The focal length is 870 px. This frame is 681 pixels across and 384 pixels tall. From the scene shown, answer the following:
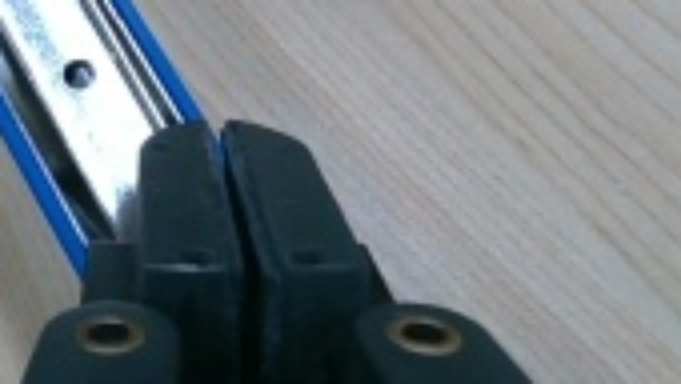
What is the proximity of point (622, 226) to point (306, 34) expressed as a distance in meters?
0.07

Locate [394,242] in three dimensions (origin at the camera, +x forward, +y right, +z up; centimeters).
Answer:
(16.8, 0.9, -0.9)

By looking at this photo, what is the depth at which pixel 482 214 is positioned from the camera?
173mm

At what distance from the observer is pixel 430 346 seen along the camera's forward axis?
0.07m

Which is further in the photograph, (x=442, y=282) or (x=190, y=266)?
(x=442, y=282)

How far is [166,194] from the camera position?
0.287 feet

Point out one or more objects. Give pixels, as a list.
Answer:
- stapler (46,62)

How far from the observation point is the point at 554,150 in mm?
182

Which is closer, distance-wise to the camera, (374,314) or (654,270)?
(374,314)

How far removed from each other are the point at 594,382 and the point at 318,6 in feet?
0.32

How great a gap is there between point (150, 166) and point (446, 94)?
0.11m

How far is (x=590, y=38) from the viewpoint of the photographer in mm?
198

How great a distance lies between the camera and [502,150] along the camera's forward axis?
0.18 m

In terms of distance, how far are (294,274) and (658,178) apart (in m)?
0.12

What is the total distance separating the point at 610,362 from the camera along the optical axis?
0.16 meters

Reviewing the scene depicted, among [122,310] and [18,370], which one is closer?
[122,310]

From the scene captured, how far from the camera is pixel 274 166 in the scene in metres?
0.10

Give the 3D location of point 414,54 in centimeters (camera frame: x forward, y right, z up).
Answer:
(19.4, 1.5, 3.0)
